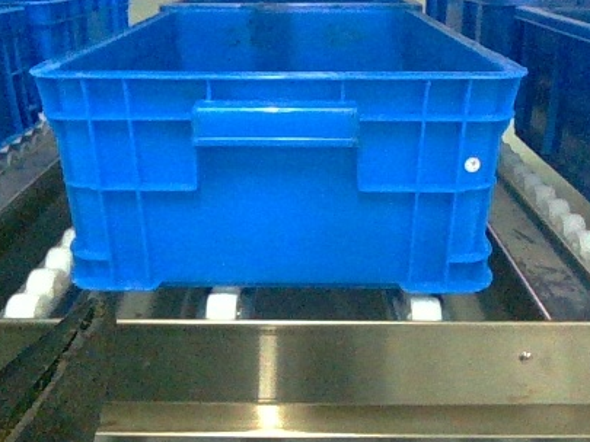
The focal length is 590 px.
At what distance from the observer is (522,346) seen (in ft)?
1.238

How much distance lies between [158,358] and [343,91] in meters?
0.211

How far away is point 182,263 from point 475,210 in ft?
0.694

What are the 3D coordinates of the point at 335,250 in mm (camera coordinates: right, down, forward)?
(29, 21, 417)

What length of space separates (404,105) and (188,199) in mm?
158

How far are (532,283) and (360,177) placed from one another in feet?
0.499

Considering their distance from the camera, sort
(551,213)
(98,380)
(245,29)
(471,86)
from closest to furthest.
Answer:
(98,380)
(471,86)
(551,213)
(245,29)

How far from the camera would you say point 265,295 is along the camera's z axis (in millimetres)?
456

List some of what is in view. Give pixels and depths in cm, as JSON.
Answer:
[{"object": "rollers", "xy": [222, 304], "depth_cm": 43.0}, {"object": "blue crate", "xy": [280, 146], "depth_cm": 38.0}]

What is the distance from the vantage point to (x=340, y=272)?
42.6 centimetres

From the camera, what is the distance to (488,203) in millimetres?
402

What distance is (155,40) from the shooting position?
663 millimetres

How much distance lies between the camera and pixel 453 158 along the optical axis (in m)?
0.383

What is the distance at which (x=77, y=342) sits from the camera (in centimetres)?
8.5

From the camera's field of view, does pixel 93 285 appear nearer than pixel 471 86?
No

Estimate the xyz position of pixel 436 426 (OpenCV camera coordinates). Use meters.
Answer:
(0.098, 0.142, 0.407)

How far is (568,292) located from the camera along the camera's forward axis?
0.411 m

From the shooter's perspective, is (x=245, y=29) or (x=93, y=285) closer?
(x=93, y=285)
